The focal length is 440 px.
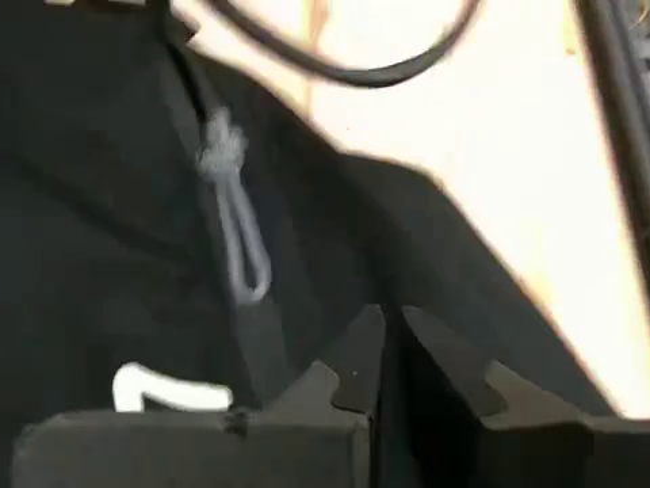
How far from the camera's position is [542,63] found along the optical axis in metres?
0.274

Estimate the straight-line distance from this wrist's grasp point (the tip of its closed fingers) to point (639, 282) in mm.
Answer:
187

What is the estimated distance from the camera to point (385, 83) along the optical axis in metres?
0.256

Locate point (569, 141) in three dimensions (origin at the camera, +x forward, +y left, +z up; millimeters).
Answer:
(252, -145, 61)

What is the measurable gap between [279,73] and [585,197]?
18.6 centimetres

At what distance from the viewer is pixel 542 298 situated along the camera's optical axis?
0.700 ft

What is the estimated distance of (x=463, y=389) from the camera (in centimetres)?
6.3

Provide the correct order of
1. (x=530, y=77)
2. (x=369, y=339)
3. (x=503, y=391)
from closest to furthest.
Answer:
(x=503, y=391)
(x=369, y=339)
(x=530, y=77)

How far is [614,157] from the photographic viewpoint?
25.0 cm

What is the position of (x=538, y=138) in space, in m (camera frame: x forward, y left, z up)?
(0.251, -0.125, 0.062)

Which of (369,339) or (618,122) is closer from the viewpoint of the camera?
(369,339)

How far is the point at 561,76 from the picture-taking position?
271 mm

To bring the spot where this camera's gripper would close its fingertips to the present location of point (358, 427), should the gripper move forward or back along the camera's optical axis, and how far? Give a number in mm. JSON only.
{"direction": "back", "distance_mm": 73}

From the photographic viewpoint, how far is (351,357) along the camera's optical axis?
7.5cm

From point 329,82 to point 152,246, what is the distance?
0.136 metres

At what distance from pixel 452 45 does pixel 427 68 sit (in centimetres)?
2.8

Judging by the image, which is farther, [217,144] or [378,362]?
[217,144]

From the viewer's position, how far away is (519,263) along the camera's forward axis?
0.219 m

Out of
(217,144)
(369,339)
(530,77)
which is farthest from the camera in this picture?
(530,77)

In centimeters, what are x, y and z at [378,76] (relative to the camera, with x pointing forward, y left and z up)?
(25.7, -3.2, 9.8)

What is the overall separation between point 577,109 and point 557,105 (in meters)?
0.013

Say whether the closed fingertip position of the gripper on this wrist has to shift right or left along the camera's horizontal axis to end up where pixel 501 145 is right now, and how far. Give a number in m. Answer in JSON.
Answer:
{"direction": "right", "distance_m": 0.085}

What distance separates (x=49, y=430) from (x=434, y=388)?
0.189 ft

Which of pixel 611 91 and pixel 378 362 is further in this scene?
pixel 611 91

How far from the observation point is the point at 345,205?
0.197 metres

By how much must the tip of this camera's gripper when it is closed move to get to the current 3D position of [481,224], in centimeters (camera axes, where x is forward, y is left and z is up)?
(11.8, -6.6, 2.9)

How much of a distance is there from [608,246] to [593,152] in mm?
60
